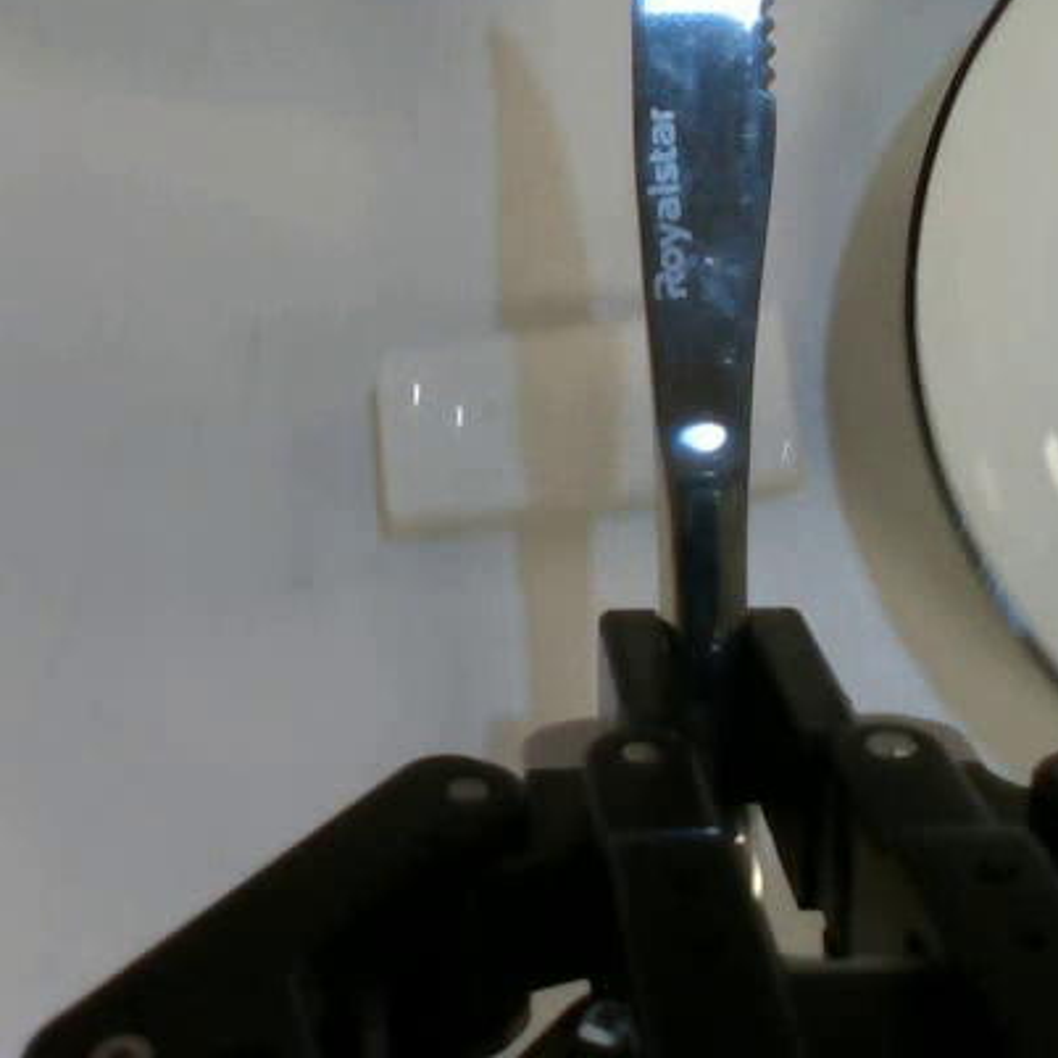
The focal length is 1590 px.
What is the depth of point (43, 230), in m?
0.320
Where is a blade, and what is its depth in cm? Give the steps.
Pixel: (701, 3)
Endpoints: (643, 243), (764, 243)
Span in pixels = 764 − 643 = 121 px
Actual span ≈ 1.3 cm
Depth = focal length × actual span ÷ span in pixels = 1590 × 1.3 ÷ 121 = 17.1 cm
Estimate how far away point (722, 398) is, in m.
0.175
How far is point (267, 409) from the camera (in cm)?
30.6
